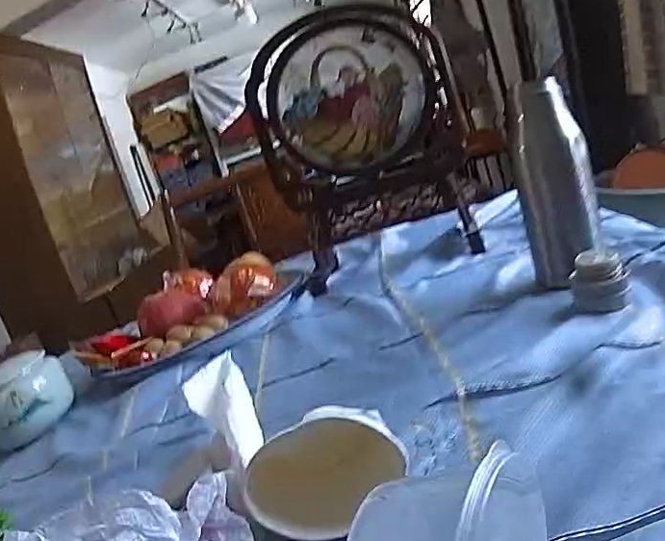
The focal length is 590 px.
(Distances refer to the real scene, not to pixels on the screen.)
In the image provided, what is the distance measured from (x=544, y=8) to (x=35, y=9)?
214.2 centimetres

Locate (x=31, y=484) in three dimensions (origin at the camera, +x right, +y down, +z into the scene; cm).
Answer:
(-30.5, 18.5, 50.5)

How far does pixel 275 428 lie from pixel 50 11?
2.793 m

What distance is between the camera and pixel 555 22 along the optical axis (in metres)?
1.798

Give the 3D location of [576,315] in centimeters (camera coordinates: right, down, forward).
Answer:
(19.3, 3.0, 44.4)

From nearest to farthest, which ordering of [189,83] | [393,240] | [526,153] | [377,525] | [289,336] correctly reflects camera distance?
[377,525], [526,153], [289,336], [393,240], [189,83]

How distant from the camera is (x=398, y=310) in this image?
1.950 feet

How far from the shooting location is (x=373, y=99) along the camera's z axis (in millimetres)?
744

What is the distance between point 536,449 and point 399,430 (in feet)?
0.312

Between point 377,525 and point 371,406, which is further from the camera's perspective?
point 371,406

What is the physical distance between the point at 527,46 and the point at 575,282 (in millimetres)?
1970

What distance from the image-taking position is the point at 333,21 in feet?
2.387

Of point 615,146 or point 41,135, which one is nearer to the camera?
point 615,146

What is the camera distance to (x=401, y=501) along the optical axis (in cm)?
12.1

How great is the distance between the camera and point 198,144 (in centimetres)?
542.4

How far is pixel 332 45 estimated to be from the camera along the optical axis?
0.735 m

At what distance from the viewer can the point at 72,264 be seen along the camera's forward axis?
8.428 ft

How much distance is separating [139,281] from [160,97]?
9.943 ft

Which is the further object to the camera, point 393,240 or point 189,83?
point 189,83

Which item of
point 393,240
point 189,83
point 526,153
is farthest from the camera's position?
point 189,83

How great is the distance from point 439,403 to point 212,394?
0.148m

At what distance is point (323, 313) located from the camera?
66.8 centimetres

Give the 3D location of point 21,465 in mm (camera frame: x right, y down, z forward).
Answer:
(-352, 186, 567)
